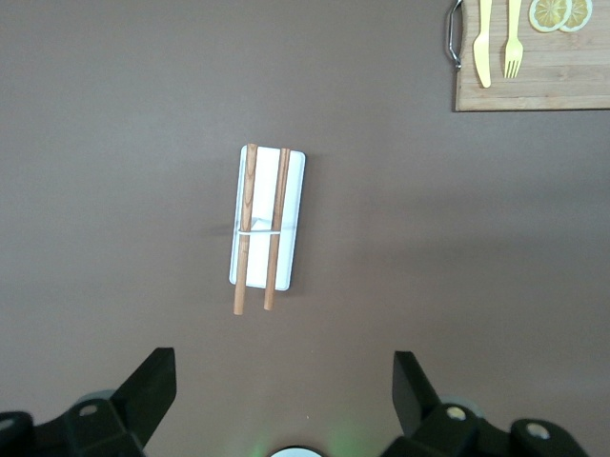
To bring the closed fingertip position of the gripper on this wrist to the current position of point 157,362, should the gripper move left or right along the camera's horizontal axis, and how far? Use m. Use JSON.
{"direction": "left", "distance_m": 0.047}

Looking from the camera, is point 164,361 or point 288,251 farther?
point 288,251

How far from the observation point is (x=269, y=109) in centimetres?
59.9

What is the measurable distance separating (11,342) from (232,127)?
57.3 cm

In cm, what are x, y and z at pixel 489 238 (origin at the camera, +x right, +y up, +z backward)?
(31.4, -1.0, -63.6)

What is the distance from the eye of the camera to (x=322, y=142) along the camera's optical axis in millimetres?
608

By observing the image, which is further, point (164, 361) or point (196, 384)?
point (196, 384)

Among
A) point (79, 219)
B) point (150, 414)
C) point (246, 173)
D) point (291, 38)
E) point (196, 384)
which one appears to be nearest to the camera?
point (150, 414)

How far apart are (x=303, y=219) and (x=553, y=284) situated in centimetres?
45.8

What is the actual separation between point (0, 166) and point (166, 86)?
317 millimetres

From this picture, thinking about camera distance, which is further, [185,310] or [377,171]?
[185,310]

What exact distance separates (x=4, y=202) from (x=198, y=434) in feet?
1.805

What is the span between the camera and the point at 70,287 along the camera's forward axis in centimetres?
65.9

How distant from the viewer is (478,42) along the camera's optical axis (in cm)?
56.1

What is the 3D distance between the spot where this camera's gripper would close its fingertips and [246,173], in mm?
364

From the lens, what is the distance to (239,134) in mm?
607

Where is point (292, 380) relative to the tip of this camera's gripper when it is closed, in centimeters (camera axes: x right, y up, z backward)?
(-1.9, -21.5, -52.5)

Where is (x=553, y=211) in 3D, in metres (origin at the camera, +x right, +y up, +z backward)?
(0.420, 0.036, -0.626)

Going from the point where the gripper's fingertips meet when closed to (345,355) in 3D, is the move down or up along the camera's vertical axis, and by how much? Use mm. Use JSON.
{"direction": "down", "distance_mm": 164}

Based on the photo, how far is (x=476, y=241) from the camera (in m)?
0.637

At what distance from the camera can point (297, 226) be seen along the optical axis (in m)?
0.634

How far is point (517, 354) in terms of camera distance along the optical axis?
2.214ft

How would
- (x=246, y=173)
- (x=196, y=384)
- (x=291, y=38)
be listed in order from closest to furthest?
1. (x=246, y=173)
2. (x=291, y=38)
3. (x=196, y=384)

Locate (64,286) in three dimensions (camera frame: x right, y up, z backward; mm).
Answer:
(-438, -96, -658)

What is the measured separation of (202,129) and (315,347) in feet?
1.409

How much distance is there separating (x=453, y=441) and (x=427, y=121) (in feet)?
1.904

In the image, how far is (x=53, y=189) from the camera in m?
0.627
